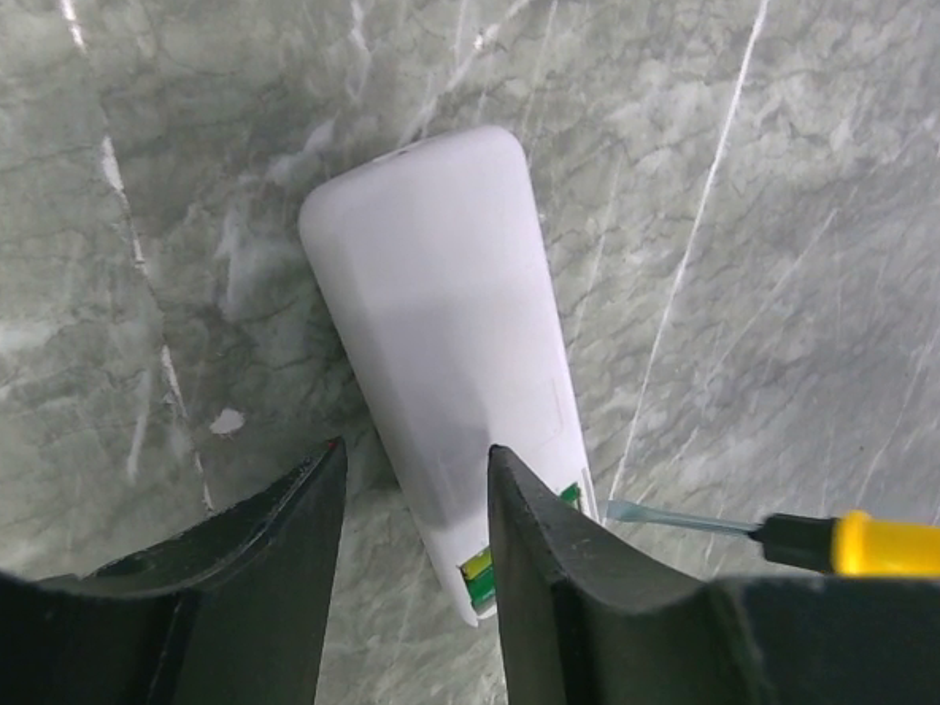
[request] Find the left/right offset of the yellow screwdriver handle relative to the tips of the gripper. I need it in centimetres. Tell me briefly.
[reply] Maybe 10.4 cm right.
